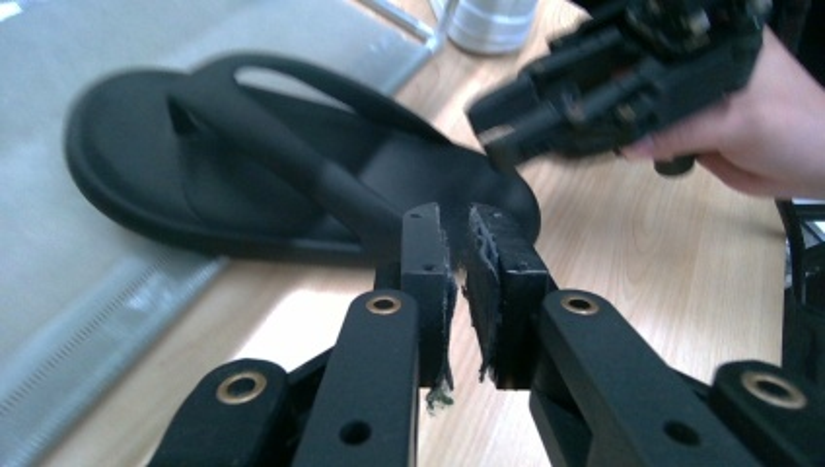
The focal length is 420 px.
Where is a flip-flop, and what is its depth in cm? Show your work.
Pixel: (238, 170)
Edges: (301, 256), (304, 63)
Size in the image = √((304 - 301)² + (256 - 63)²) = 193 px
Real size ≈ 11.9 cm
Distance from the camera = focal length × real size / size in the image = 420 × 11.9 / 193 = 25.9 cm
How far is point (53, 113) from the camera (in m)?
0.26
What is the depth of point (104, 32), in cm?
29.9
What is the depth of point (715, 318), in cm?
31.8
